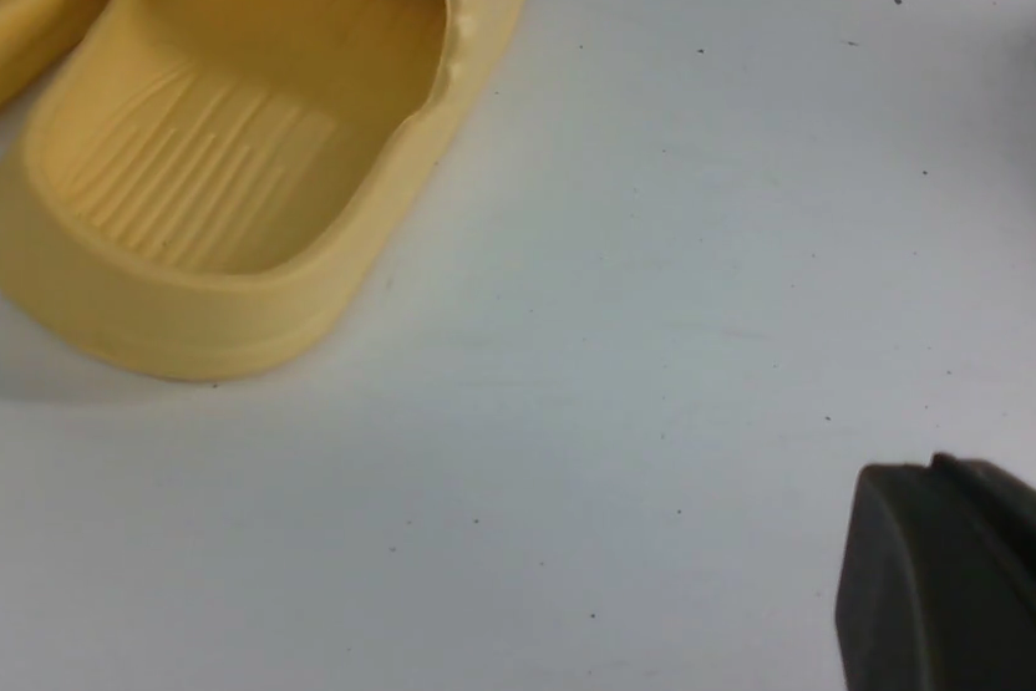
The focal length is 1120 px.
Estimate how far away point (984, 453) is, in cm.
28.2
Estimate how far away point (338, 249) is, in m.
0.244
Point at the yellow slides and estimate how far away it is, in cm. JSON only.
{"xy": [235, 98], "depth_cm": 28.8}
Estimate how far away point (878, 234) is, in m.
0.334
